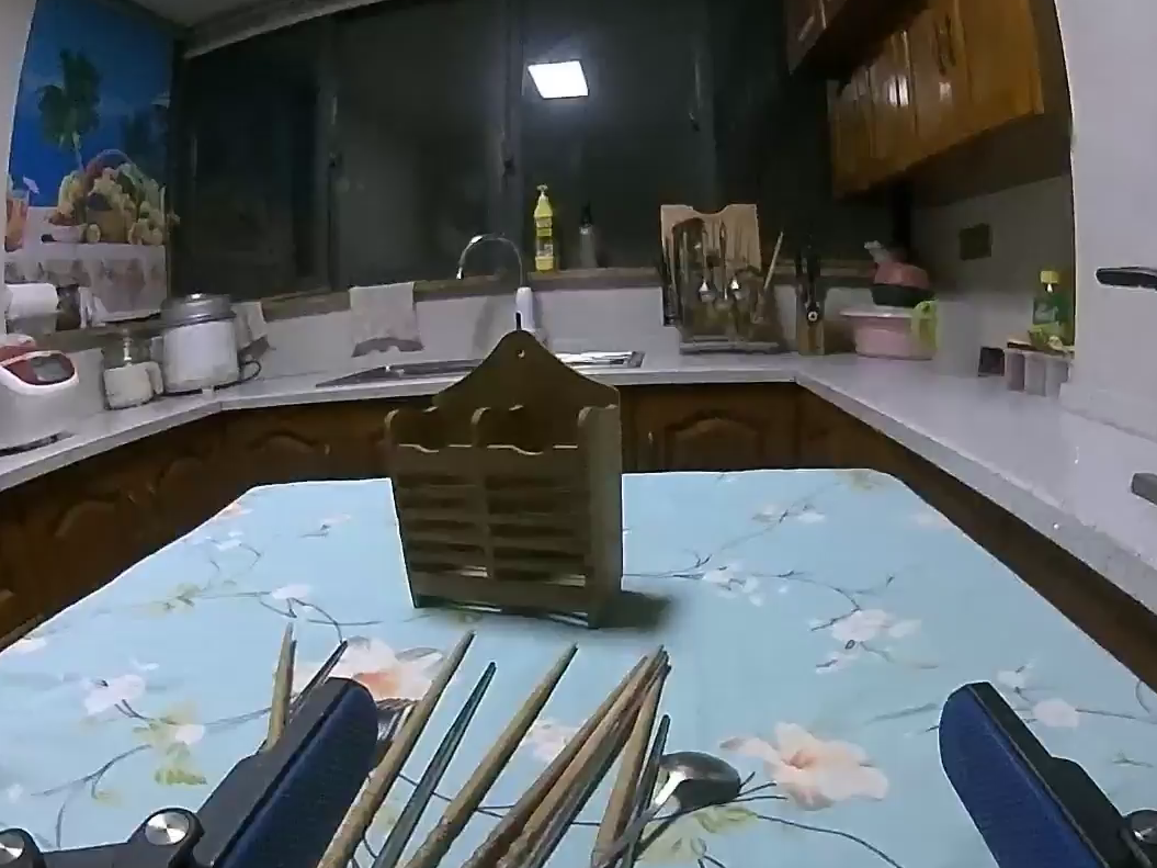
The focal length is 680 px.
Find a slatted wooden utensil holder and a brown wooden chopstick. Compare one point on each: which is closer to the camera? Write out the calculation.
Slatted wooden utensil holder: at (509, 471), depth ≈ 41.3 cm
Brown wooden chopstick: at (418, 719), depth ≈ 31.8 cm
Compare the depths: 31.8 < 41.3
Answer: brown wooden chopstick
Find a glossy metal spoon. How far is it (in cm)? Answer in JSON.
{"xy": [692, 778], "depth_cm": 27.8}
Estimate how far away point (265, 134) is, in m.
1.935
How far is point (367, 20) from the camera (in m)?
1.845
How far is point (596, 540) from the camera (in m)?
0.423
